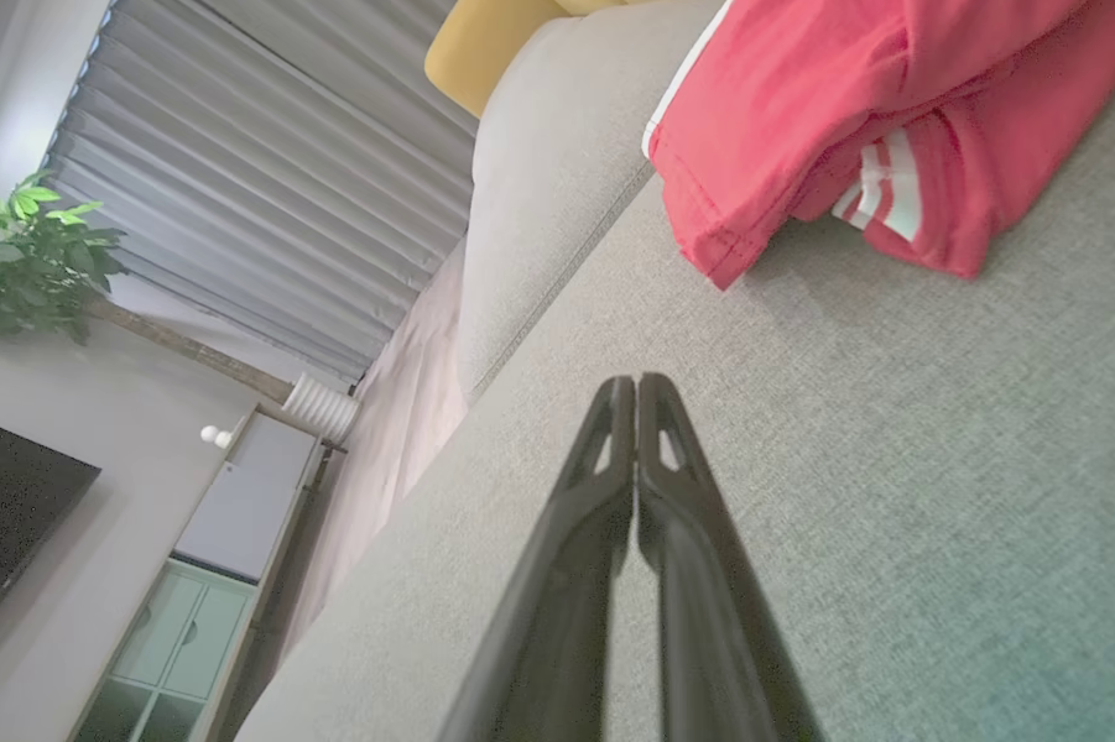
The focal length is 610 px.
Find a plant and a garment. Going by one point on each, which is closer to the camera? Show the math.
Plant: at (21, 261), depth ≈ 264.0 cm
Garment: at (927, 37), depth ≈ 15.4 cm
Comparison: 15.4 < 264.0
Answer: garment
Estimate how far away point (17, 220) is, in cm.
267.5
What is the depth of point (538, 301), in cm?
63.8
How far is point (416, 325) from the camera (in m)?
3.317
